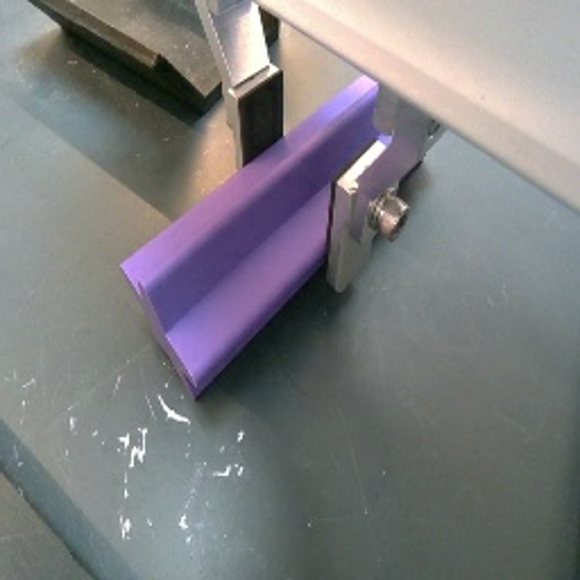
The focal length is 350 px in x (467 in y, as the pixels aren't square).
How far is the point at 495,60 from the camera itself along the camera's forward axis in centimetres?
6.0

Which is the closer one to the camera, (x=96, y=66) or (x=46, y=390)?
(x=46, y=390)

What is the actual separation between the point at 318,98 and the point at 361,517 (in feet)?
0.550

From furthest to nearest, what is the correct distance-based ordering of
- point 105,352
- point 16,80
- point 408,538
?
1. point 16,80
2. point 105,352
3. point 408,538

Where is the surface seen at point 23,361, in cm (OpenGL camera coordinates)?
(-9.7, -2.0, -13.1)

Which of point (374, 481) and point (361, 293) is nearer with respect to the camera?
point (374, 481)

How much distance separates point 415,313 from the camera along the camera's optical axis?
14.7 cm

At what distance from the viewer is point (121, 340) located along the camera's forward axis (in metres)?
0.136

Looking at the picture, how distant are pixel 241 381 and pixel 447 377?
7.9 cm

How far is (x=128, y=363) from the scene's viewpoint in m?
0.133

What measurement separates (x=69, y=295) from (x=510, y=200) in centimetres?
20.9

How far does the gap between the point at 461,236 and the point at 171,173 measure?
142 millimetres

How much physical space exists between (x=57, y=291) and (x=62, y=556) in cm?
8.0

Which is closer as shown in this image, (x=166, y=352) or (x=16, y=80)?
(x=166, y=352)

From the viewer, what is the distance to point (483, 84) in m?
0.063

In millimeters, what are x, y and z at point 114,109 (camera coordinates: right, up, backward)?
(-94, 75, -195)

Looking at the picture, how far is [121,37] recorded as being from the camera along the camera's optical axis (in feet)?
0.524

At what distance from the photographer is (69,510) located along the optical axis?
0.364 feet

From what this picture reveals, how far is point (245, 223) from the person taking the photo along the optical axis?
0.131 m

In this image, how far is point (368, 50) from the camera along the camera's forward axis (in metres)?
0.077

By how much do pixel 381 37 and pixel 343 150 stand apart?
0.084 m

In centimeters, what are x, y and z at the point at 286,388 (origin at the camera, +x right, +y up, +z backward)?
(0.1, -2.7, -13.1)

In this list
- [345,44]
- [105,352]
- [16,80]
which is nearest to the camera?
[345,44]
